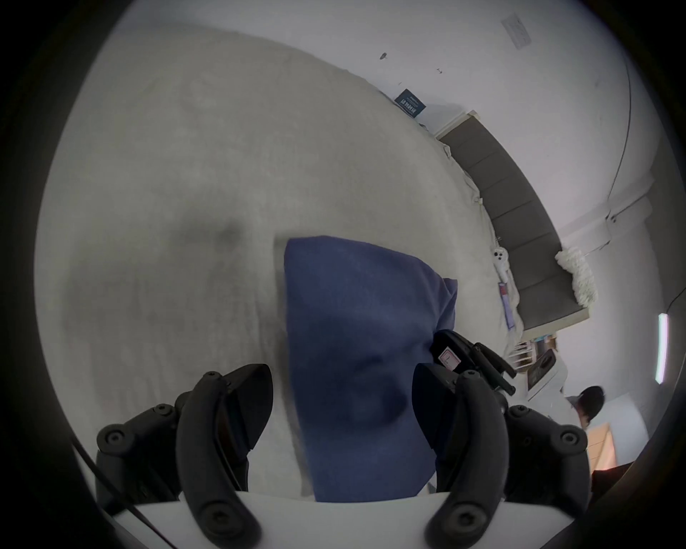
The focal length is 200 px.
(1) Find the distance between the spot at <251, 367> and the camera.
(A) 0.179 metres (B) 0.090 metres
Solution: B
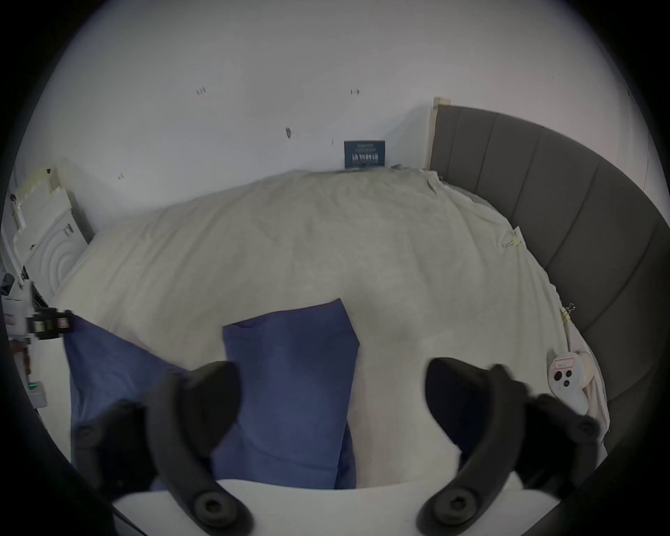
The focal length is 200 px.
(2) Find the distance between the spot at <476, 320> and the camera.
(A) 0.232 metres (B) 0.142 metres
Solution: A
